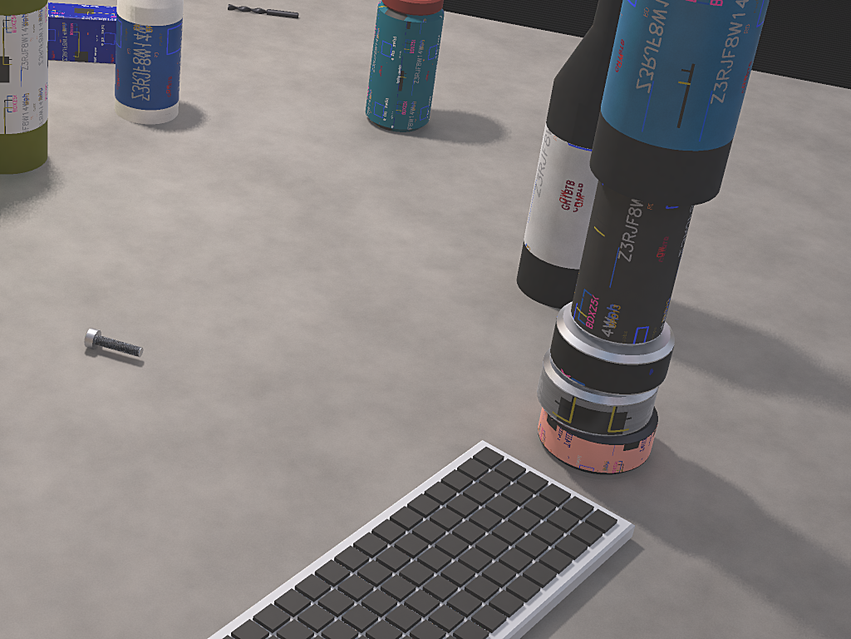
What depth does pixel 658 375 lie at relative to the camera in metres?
1.093

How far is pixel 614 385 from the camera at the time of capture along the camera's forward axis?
3.551 ft

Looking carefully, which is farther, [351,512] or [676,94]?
[351,512]

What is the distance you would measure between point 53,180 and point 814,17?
2785 millimetres

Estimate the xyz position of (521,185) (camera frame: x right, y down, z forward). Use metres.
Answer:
(0.092, -0.129, 1.501)

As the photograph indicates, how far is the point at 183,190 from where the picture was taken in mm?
1405

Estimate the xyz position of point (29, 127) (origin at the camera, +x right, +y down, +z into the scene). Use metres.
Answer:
(-0.349, -0.169, 1.375)

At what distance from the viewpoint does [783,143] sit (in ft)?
5.451

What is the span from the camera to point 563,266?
1296mm

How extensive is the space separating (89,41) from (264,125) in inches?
8.42

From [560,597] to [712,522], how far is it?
15.4 cm

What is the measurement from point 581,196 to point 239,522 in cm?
40.8

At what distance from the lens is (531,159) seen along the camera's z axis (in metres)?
1.551

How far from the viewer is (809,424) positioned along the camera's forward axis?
1.220 metres

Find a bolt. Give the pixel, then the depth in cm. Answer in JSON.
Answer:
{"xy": [108, 343], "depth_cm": 117.3}

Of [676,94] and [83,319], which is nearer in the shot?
[676,94]

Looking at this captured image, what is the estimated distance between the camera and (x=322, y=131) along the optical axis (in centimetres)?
154.2

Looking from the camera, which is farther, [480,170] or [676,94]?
[480,170]
